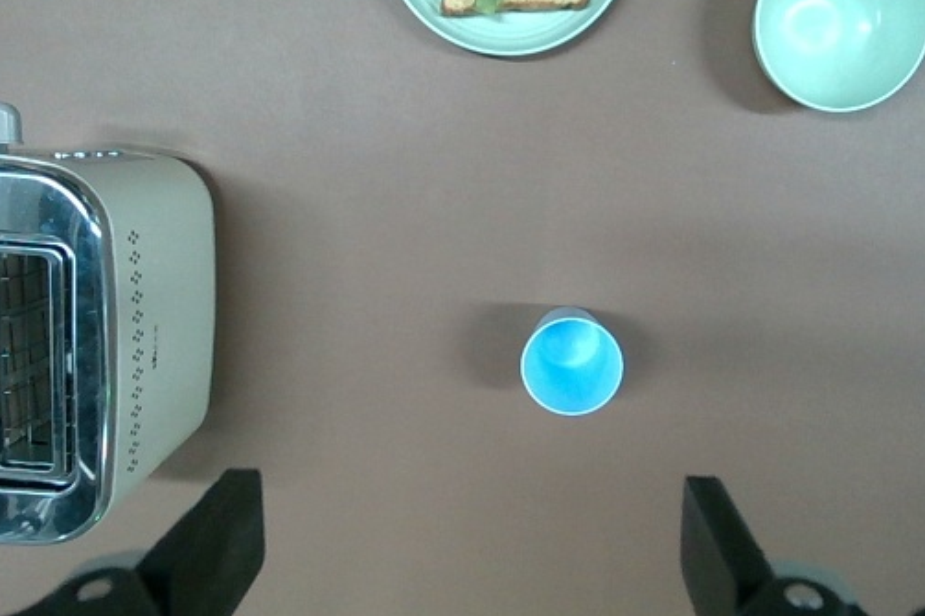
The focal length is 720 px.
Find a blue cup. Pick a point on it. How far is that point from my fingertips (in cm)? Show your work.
Where the fingertips would meet: at (474, 514), depth ≈ 16.4 cm
Blue cup: at (572, 361), depth ≈ 60.3 cm
Ahead = object depth − fingertip depth = 60.3 − 16.4 = 43.9 cm
Right of the fingertips ≈ 5.6 cm
Down from the fingertips ≈ 3.6 cm
Straight-line distance = √(ahead² + right² + down²) = √(43.9² + 5.6² + 3.6²) = 44.4 cm
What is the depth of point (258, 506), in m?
0.148
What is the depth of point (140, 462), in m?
0.501
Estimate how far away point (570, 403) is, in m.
0.559
